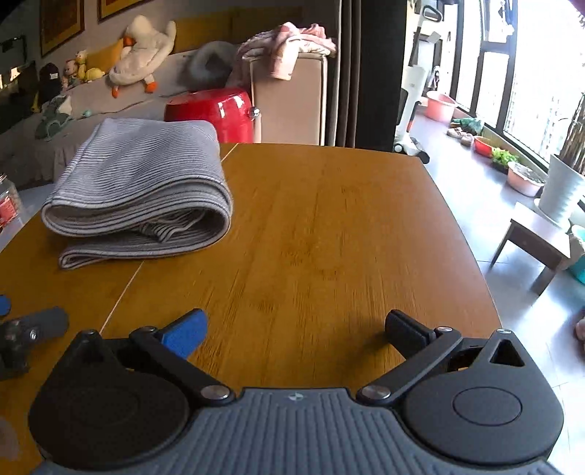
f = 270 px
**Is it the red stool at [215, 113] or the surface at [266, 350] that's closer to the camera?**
The surface at [266, 350]

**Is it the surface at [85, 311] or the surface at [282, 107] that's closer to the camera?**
The surface at [85, 311]

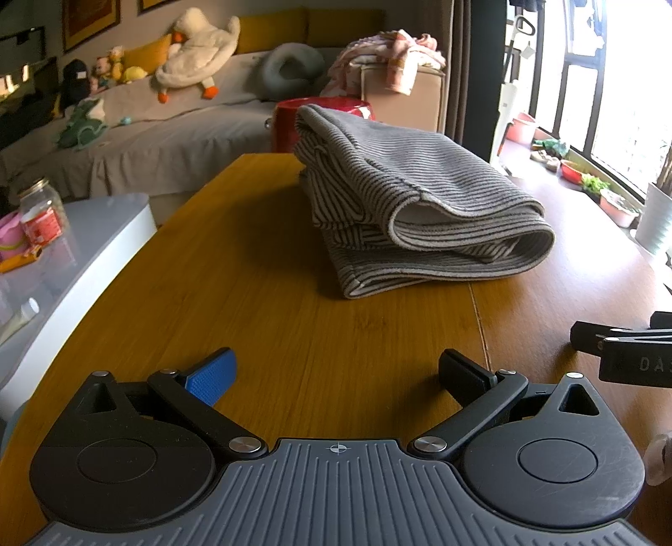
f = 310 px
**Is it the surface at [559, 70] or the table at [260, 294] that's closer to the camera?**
The table at [260, 294]

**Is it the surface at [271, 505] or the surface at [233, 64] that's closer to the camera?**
The surface at [271, 505]

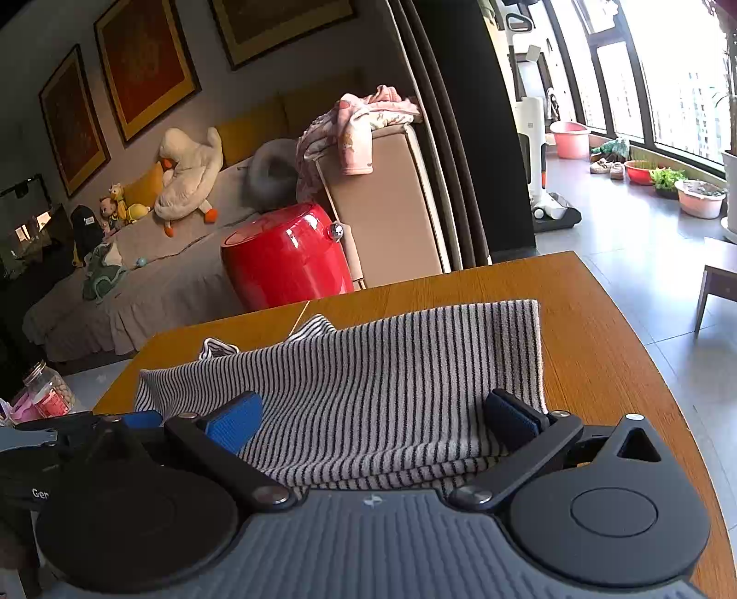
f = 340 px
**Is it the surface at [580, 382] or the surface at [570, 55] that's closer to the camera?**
The surface at [580, 382]

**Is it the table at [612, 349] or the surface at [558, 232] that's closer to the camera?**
The table at [612, 349]

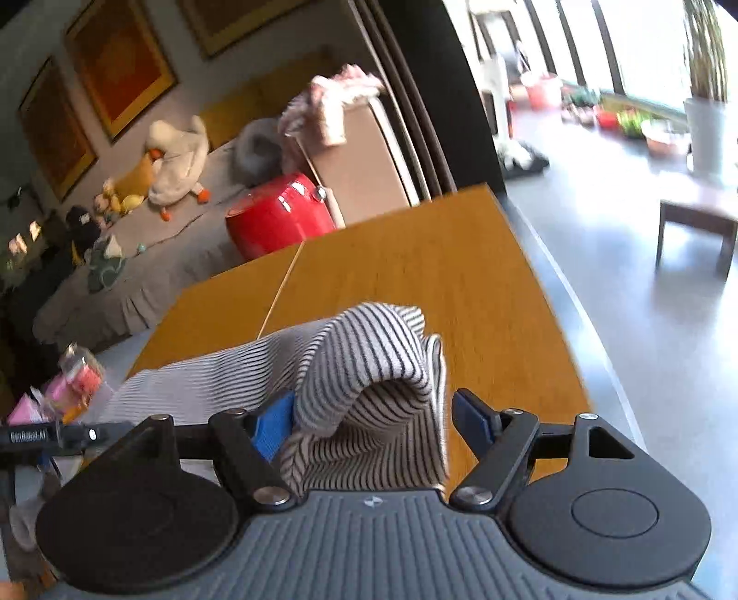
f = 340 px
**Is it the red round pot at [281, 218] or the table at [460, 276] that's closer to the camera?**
The table

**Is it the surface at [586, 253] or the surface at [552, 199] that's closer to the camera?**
The surface at [586, 253]

